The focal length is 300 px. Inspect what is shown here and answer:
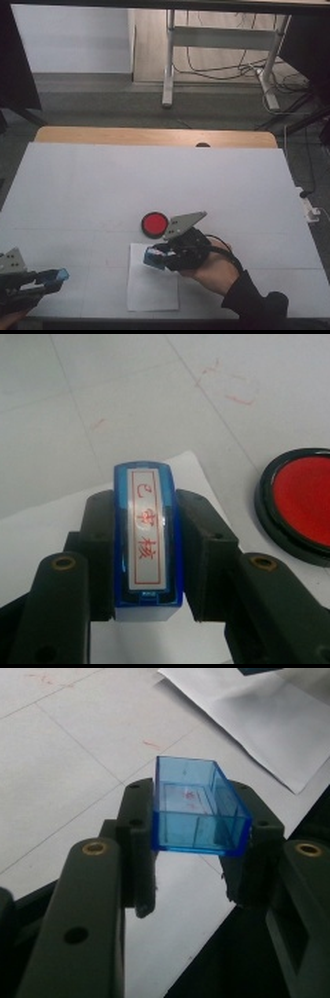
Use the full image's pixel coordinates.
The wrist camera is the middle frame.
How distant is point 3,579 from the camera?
15.2 cm

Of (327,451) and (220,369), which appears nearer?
(327,451)

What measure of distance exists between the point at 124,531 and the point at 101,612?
23 mm

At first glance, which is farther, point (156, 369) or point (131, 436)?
point (156, 369)

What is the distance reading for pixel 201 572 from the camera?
0.078 meters

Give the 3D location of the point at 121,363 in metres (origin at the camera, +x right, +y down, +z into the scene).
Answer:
(-0.035, -0.110, 0.239)

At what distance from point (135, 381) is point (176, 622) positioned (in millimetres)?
174

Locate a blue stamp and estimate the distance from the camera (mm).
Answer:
(146,540), 86 mm

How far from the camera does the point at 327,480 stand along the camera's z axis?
181 millimetres

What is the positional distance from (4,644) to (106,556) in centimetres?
2.9

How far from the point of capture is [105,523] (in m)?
0.081

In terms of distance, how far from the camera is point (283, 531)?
16.5cm

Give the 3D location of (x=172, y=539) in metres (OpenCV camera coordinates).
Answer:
(0.002, 0.012, 0.088)

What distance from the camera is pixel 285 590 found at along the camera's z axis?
0.066 m

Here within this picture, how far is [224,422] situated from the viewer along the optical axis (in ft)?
0.703

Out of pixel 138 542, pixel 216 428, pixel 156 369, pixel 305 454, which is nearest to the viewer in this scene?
pixel 138 542

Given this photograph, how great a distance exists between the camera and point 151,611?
0.086 metres

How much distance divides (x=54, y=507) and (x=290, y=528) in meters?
0.131
